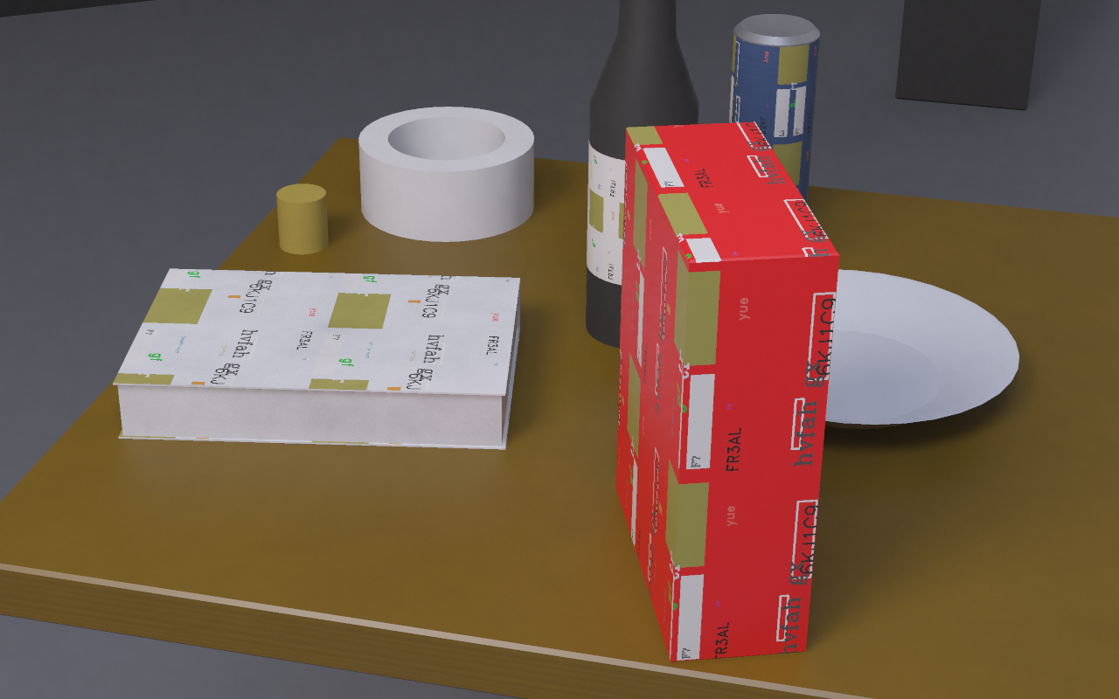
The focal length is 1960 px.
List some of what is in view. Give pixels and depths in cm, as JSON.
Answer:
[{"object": "book", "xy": [324, 359], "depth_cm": 102.9}, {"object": "box", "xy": [722, 386], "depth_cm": 79.2}]

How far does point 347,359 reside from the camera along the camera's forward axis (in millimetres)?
1030

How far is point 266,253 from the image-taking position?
1222 millimetres

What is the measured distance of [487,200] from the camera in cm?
123.5

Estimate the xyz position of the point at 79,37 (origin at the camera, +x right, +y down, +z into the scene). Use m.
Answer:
(-0.909, -0.592, 3.712)

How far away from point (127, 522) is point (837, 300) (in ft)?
1.42

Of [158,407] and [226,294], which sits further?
[226,294]

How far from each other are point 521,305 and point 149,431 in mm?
249

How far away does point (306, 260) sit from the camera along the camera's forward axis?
1214 millimetres

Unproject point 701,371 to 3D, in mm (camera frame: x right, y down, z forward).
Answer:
(57, 9, 788)

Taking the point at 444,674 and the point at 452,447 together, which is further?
the point at 452,447

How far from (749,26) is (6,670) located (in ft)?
3.78

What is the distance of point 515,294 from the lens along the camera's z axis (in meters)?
1.10

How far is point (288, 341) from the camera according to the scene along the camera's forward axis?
1047 millimetres

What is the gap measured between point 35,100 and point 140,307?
86.6 cm

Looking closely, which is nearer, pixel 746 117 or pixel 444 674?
pixel 444 674

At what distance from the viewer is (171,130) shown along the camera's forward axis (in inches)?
129.60

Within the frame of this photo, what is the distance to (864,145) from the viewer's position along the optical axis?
3.27m
